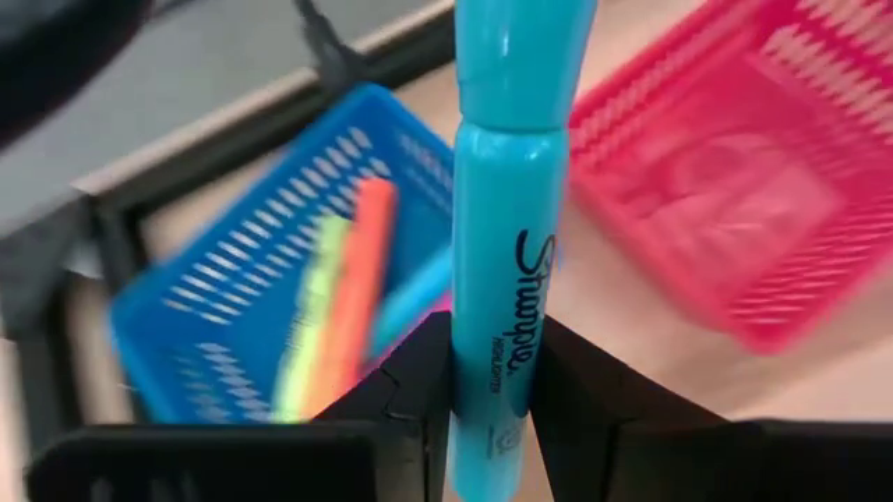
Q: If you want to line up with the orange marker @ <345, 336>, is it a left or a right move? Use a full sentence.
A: In this image, the orange marker @ <345, 336> sits on the gripper's left.
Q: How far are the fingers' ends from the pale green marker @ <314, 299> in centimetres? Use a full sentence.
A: The Euclidean distance from the gripper fingertips to the pale green marker @ <314, 299> is 11.6 centimeters.
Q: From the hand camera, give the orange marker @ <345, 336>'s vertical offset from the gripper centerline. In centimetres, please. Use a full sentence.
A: The gripper-frame vertical offset from the gripper line to the orange marker @ <345, 336> comes out to 4.1 centimeters down.
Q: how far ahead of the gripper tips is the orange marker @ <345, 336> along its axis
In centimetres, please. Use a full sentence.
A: To be level with the orange marker @ <345, 336>, the gripper must still advance 7.0 centimeters.
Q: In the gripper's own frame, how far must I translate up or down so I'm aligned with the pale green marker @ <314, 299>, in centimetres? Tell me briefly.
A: Shift 3.2 centimeters down.
